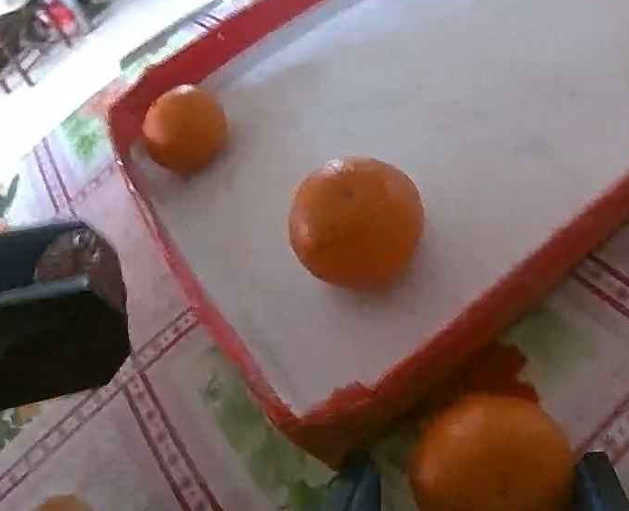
1. How far does the camera sit from pixel (30, 154)? In m, please.
I'd say 0.315 m.
2. Kindly provide the distance between pixel (30, 154) and pixel (90, 102). In m, please.
0.048 m
3. So how far away from us is pixel (447, 87) in this picture? In m, please.
Somewhere near 0.204 m.
4. How far is pixel (286, 207) away from pixel (346, 48)? In m, please.
Estimated: 0.096 m.
5. what's the real distance pixel (447, 87) to pixel (605, 133)
In m, please.
0.065 m or so.
6. How far from the camera would you say pixel (286, 207) is? In m, please.
0.195 m from the camera.
7. Figure out whether pixel (90, 102) or pixel (605, 133) is nearer the camera.
The nearer one is pixel (605, 133).
8. I'm trying to tell which is farther from the camera, pixel (346, 48) or pixel (282, 372).
My answer is pixel (346, 48).
